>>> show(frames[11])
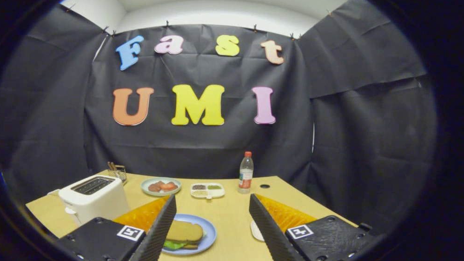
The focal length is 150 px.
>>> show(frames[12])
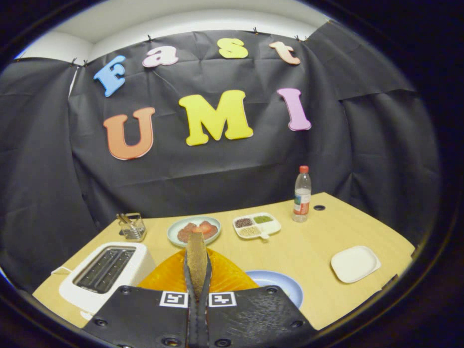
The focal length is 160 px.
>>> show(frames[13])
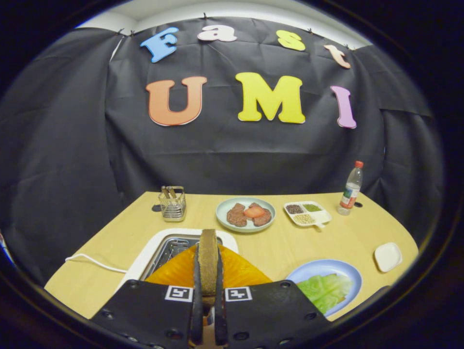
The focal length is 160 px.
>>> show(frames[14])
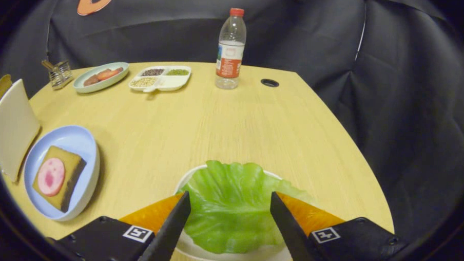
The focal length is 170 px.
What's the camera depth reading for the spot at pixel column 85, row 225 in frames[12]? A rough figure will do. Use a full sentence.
The spot at pixel column 85, row 225 in frames[12] is at a depth of 61 cm.
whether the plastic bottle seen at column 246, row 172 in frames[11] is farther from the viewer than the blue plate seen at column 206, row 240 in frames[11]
Yes.
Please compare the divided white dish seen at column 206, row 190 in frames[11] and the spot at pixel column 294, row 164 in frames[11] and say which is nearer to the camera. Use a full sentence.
Of the divided white dish seen at column 206, row 190 in frames[11] and the spot at pixel column 294, row 164 in frames[11], the shallower in depth is the divided white dish seen at column 206, row 190 in frames[11].
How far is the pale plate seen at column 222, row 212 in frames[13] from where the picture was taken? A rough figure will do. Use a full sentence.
The camera sees the pale plate seen at column 222, row 212 in frames[13] at a depth of 53 cm.
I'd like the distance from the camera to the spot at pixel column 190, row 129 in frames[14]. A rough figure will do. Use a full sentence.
The scene depth at the spot at pixel column 190, row 129 in frames[14] is 28 cm.
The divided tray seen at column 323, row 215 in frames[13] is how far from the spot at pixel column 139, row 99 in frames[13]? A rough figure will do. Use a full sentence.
In the real scene, the spot at pixel column 139, row 99 in frames[13] and the divided tray seen at column 323, row 215 in frames[13] are separated by 107 cm, point to point.
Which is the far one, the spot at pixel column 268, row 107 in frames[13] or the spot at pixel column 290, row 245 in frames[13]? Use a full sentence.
Of the spot at pixel column 268, row 107 in frames[13] and the spot at pixel column 290, row 245 in frames[13], the one sitting further away is the spot at pixel column 268, row 107 in frames[13].
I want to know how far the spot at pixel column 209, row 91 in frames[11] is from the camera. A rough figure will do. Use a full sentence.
The depth of the spot at pixel column 209, row 91 in frames[11] is 102 cm.
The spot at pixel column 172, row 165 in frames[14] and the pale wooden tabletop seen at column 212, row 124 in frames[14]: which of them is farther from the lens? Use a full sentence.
Of the pair the spot at pixel column 172, row 165 in frames[14] and the pale wooden tabletop seen at column 212, row 124 in frames[14], the one farther out is the pale wooden tabletop seen at column 212, row 124 in frames[14].
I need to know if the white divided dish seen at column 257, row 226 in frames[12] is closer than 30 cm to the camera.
No.
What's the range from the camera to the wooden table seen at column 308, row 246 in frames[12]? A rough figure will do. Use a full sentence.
In camera coordinates, the wooden table seen at column 308, row 246 in frames[12] has a depth of 40 cm.
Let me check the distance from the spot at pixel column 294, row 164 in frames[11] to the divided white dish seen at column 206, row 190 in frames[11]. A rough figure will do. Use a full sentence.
The distance separating the spot at pixel column 294, row 164 in frames[11] and the divided white dish seen at column 206, row 190 in frames[11] is roughly 76 cm.
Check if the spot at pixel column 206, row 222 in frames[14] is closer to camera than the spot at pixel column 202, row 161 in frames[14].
Yes.
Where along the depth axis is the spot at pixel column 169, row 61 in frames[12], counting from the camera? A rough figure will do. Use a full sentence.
The spot at pixel column 169, row 61 in frames[12] is at a depth of 70 cm.
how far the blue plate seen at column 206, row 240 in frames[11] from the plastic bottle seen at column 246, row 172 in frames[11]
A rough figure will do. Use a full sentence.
The direct distance between the blue plate seen at column 206, row 240 in frames[11] and the plastic bottle seen at column 246, row 172 in frames[11] works out to 42 cm.
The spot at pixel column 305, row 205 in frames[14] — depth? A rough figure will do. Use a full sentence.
Seen from the camera, the spot at pixel column 305, row 205 in frames[14] lies at a depth of 11 cm.
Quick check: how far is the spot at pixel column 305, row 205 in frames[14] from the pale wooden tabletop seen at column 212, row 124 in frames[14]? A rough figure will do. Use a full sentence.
The real-world distance between the spot at pixel column 305, row 205 in frames[14] and the pale wooden tabletop seen at column 212, row 124 in frames[14] is approximately 23 cm.
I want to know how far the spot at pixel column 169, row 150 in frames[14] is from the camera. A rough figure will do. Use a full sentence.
The distance between the camera and the spot at pixel column 169, row 150 in frames[14] comes out to 24 cm.
